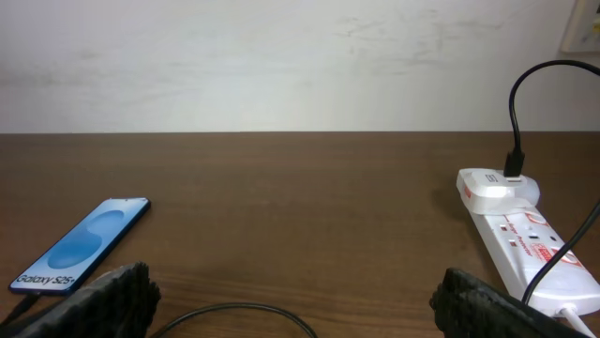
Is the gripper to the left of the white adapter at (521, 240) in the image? Yes.
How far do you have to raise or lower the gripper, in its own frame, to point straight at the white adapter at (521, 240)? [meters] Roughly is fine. Down: 0.12 m.
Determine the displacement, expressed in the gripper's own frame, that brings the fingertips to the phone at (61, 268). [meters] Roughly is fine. Left: 0.26 m, down: 0.16 m, forward: 0.18 m.
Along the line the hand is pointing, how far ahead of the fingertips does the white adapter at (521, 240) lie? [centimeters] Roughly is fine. 17 cm.
